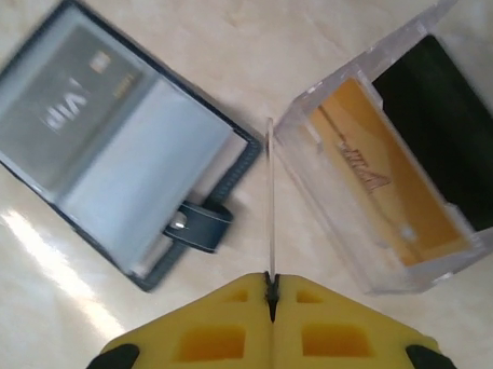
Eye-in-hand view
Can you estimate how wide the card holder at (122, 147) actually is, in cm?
Approximately 10.3 cm
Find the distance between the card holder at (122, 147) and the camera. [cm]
Approximately 23.8 cm
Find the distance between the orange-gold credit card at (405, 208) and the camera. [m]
Approximately 0.198 m
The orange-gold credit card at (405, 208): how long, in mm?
Approximately 90 mm
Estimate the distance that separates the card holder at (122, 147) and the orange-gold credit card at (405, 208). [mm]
Approximately 154 mm
